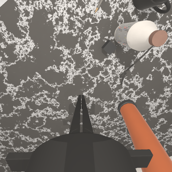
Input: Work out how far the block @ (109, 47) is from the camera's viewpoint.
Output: Estimated at 388 millimeters.
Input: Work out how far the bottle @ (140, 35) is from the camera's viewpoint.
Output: Estimated at 249 millimeters.
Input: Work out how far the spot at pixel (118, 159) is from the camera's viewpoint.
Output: Estimated at 66 millimeters.
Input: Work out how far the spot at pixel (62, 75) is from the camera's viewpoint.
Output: Estimated at 467 millimeters.
